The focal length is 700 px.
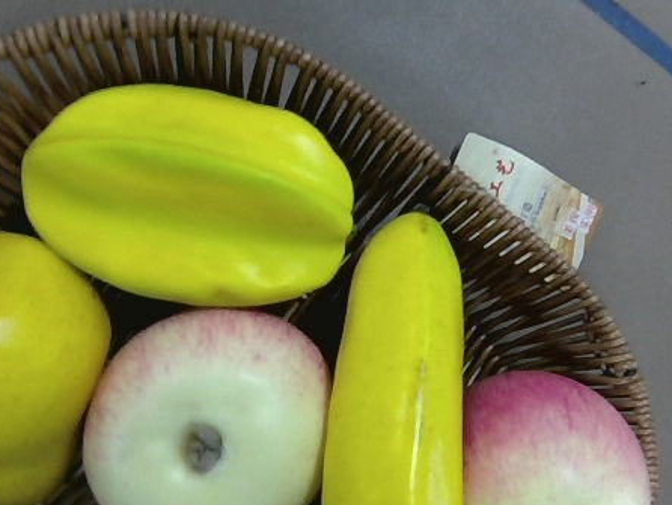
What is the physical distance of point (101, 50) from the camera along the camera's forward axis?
0.766ft

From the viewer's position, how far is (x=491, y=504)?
205mm

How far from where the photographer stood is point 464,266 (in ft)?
0.871

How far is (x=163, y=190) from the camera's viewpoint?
209 mm

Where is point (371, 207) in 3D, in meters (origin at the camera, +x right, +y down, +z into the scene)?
(0.014, -0.017, 0.265)

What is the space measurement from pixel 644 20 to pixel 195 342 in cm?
24.3

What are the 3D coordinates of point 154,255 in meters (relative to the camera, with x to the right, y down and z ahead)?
(-0.054, 0.001, 0.212)

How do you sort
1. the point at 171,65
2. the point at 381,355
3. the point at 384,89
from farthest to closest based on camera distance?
the point at 384,89 > the point at 171,65 > the point at 381,355

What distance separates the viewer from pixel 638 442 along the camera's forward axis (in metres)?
0.231

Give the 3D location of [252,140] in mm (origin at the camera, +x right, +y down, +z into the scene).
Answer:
(-25, -34, 219)

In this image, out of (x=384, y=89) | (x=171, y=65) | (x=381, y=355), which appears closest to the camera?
(x=381, y=355)

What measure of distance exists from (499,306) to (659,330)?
0.294 feet

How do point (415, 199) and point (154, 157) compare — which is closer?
point (154, 157)

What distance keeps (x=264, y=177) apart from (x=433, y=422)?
3.42 inches

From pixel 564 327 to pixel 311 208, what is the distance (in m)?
0.116

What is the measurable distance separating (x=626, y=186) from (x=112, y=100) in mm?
214

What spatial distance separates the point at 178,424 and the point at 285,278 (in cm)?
5.5

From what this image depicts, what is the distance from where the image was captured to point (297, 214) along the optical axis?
21.6 cm

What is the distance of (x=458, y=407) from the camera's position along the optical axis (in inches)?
8.20

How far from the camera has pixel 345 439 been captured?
0.196 m

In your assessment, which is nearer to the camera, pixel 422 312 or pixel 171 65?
pixel 422 312

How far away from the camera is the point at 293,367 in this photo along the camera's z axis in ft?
0.689

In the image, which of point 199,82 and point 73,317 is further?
point 199,82
